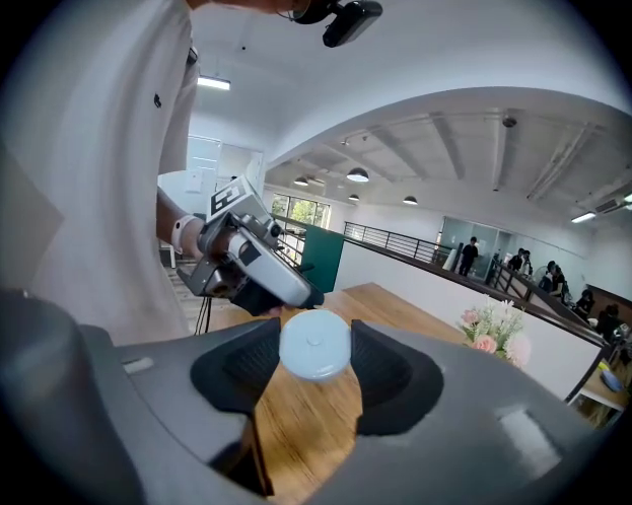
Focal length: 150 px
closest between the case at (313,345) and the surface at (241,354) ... the surface at (241,354)
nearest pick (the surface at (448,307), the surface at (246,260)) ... the surface at (246,260)
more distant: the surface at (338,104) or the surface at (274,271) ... the surface at (338,104)
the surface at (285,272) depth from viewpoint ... 139 millimeters
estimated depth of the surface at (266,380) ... 76 millimeters
